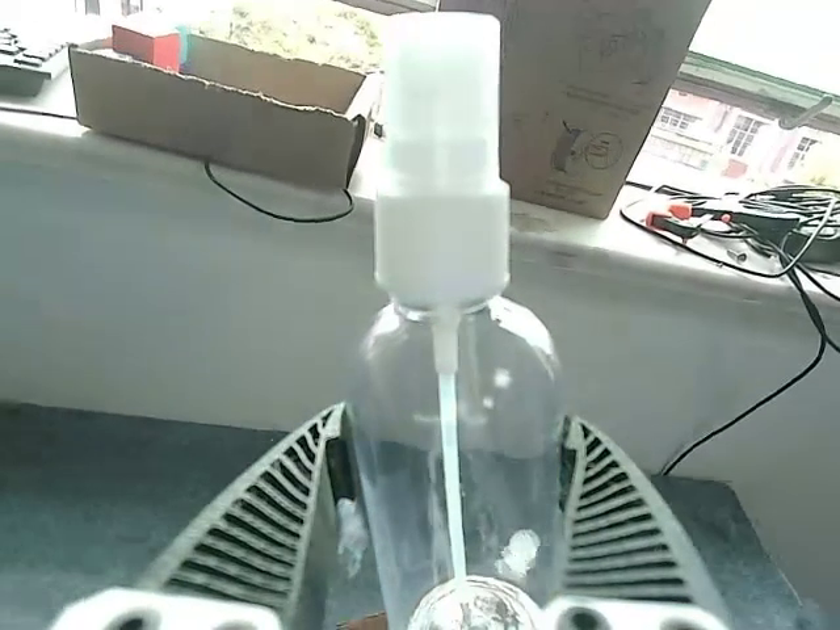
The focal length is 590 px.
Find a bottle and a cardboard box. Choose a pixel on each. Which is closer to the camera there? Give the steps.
Bottle: at (448, 334), depth ≈ 10.6 cm
Cardboard box: at (250, 110), depth ≈ 37.5 cm
Depths: 10.6 < 37.5
Closer: bottle
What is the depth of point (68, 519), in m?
0.460
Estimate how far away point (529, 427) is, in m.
0.111
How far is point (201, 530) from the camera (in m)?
0.090
